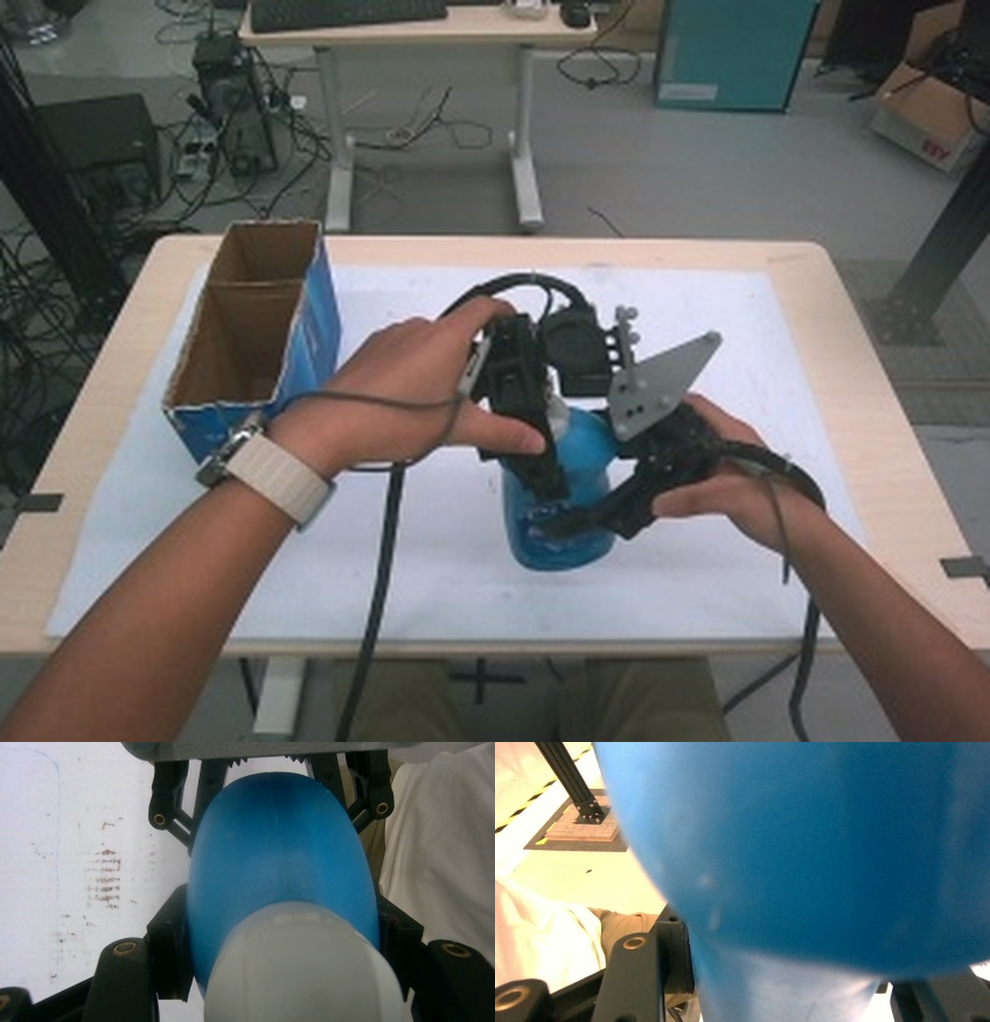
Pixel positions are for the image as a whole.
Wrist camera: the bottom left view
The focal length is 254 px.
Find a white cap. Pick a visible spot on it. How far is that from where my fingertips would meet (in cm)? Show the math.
Where the fingertips would meet: pixel (269, 899), depth: about 11.4 cm
White cap: pixel (304, 976), depth: about 5.1 cm
Forward = object depth - fingertip depth = 5.1 - 11.4 = -6.3 cm
Right of the fingertips: about 0.2 cm
Down from the fingertips: about 1.1 cm
Total distance = sqrt(forward^2 + right^2 + down^2) = sqrt((-6.3)^2 + 0.2^2 + 1.1^2) = 6.4 cm
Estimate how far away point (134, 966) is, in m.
0.063
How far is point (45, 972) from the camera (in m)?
0.316
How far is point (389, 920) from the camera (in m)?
0.076
